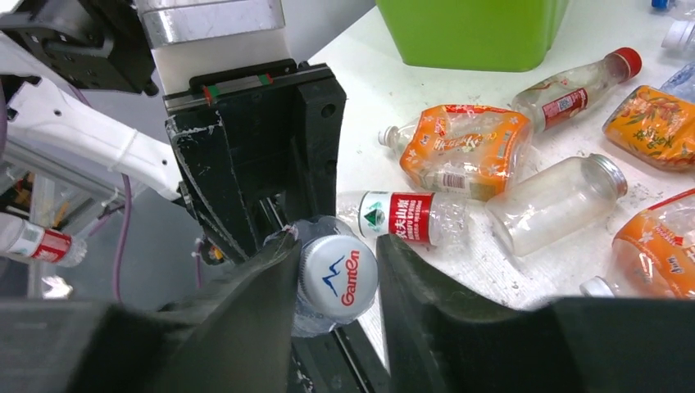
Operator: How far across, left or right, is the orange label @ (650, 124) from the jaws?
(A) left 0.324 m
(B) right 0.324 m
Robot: B
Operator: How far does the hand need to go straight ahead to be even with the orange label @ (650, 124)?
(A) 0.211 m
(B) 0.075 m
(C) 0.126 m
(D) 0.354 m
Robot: A
